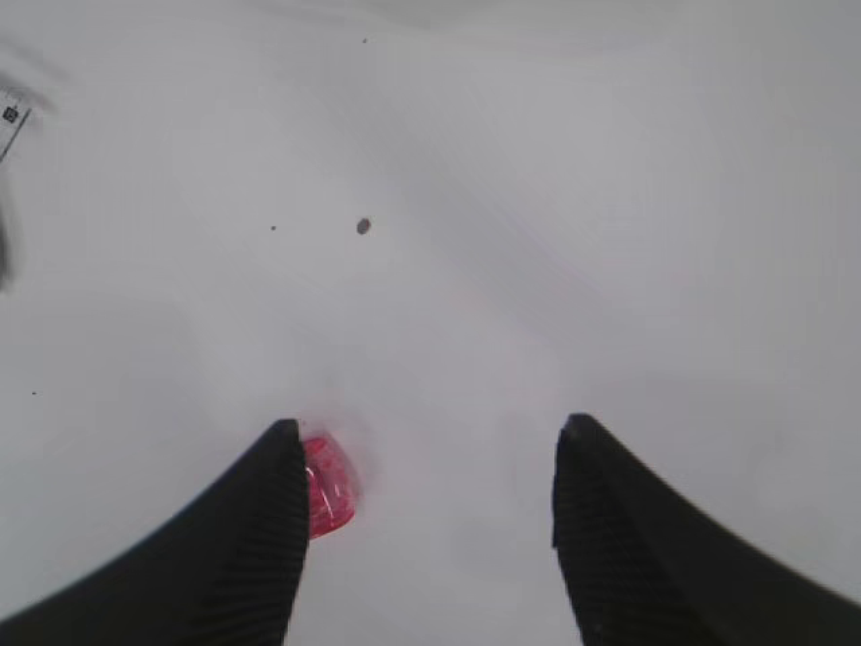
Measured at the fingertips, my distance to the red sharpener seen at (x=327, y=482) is 16.8 centimeters.
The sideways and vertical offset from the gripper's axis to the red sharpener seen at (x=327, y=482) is 4.0 centimeters to the left and 11.1 centimeters down.
